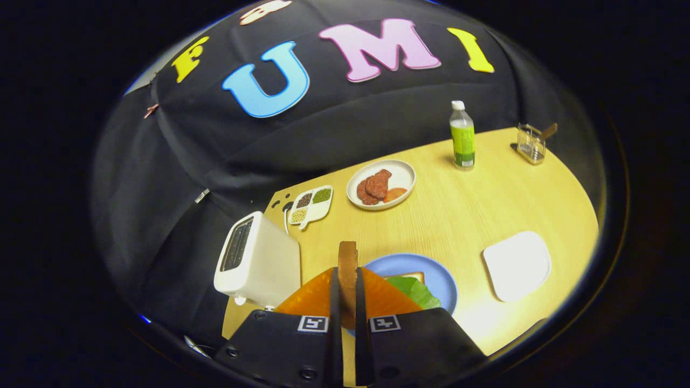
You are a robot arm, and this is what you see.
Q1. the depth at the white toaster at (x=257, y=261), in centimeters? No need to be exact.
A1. 26 centimeters

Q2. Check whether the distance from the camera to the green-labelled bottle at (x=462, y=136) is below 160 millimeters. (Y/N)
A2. N

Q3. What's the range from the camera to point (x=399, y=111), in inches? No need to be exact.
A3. 21 inches

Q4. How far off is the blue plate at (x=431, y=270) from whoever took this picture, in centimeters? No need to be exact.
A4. 27 centimeters

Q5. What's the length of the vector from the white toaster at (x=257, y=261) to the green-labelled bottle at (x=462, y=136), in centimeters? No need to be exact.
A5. 53 centimeters

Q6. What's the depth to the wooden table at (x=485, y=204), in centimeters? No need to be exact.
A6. 32 centimeters

